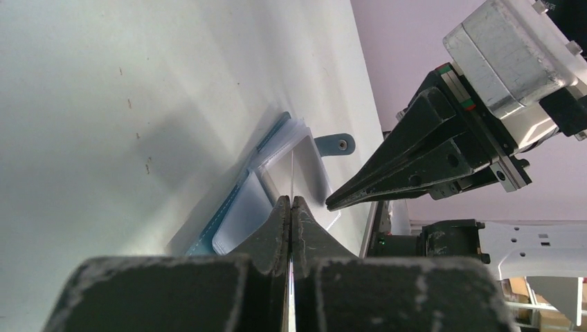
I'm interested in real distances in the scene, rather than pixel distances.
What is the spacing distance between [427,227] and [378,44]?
363mm

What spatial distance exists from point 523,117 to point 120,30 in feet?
0.652

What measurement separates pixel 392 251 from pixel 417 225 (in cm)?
40.0

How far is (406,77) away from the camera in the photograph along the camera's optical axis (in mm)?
607

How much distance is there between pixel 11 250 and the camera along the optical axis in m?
0.097

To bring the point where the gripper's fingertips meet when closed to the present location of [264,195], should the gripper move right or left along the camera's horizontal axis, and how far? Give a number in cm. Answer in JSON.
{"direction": "left", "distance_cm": 2.0}

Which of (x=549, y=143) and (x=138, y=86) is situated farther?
(x=549, y=143)

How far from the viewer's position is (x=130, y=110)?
13.7cm

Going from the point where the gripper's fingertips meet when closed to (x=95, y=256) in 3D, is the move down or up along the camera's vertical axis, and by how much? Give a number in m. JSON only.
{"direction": "down", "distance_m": 0.018}

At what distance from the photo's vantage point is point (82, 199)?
0.116m

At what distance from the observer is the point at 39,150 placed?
0.106m

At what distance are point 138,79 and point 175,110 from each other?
24mm

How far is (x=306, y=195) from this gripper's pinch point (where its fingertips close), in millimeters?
91

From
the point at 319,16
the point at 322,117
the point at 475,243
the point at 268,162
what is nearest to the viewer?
the point at 268,162

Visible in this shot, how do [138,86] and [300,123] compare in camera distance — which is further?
[300,123]

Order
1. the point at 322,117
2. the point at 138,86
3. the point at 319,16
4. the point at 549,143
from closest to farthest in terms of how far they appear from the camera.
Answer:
1. the point at 138,86
2. the point at 322,117
3. the point at 319,16
4. the point at 549,143

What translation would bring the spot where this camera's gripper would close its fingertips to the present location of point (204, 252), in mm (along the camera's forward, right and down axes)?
(8, -46, 27)

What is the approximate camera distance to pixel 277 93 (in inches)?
10.11

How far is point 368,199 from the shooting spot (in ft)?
0.756

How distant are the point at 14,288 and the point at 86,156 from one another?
0.050 m

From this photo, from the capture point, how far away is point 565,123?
4.13 inches

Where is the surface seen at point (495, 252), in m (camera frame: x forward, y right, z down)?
(0.368, 0.251, 0.107)

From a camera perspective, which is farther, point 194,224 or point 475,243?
point 475,243

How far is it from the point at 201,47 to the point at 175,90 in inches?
1.52

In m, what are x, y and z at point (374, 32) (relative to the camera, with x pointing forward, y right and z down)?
(0.575, 0.154, -0.261)

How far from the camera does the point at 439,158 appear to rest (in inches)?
6.72

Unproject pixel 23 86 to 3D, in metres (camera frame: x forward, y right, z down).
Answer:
(0.103, -0.095, -0.028)
